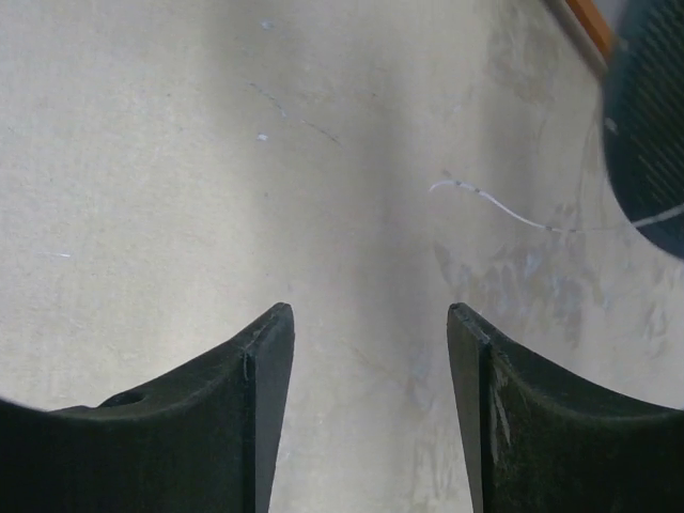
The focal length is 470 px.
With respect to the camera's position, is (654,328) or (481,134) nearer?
(481,134)

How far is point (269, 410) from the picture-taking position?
0.376ft

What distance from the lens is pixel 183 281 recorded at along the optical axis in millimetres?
262

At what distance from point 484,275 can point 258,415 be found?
0.921 feet

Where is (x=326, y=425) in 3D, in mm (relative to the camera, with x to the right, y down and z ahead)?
(-9, 106, 290)

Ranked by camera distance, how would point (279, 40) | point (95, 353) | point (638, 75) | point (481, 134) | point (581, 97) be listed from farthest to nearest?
point (581, 97) > point (481, 134) > point (279, 40) > point (95, 353) > point (638, 75)

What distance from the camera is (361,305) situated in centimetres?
30.6

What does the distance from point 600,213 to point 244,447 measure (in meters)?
0.422

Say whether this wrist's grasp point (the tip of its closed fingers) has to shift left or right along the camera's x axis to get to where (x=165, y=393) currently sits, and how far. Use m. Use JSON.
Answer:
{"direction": "left", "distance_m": 0.039}

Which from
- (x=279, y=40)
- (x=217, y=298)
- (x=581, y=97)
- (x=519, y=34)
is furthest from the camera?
(x=581, y=97)

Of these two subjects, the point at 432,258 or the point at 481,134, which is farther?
the point at 481,134

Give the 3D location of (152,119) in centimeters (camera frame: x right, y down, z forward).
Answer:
(-10.3, -7.5, 26.2)

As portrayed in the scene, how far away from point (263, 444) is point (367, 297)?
0.204m

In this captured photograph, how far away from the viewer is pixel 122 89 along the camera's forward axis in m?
0.256

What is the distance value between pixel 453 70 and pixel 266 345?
1.022 feet

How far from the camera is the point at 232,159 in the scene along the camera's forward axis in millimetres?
278

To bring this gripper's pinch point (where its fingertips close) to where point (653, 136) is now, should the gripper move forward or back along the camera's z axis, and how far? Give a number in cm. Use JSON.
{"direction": "forward", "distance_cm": 2.8}

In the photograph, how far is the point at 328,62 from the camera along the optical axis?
309mm

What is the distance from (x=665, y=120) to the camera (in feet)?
0.569

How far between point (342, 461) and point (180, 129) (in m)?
0.222

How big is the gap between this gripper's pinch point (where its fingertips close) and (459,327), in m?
0.031

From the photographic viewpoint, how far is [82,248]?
0.798 ft

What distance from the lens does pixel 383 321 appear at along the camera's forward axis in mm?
312

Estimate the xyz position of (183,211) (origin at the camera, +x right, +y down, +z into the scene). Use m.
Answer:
(-0.088, -0.025, 0.264)

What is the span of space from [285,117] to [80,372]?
182 millimetres

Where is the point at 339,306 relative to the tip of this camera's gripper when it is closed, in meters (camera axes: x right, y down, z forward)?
(-0.011, 0.014, 0.150)

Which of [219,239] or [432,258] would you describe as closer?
[219,239]
